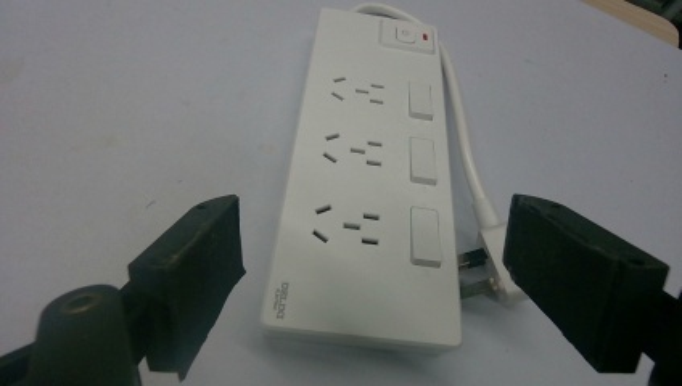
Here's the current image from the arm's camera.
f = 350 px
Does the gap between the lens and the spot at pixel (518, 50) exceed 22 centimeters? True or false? True
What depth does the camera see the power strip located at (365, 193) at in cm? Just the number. 17.6
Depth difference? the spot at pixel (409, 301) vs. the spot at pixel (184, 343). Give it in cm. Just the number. 8.3
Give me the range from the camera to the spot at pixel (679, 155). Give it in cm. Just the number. 25.6
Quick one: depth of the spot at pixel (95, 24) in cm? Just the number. 24.3
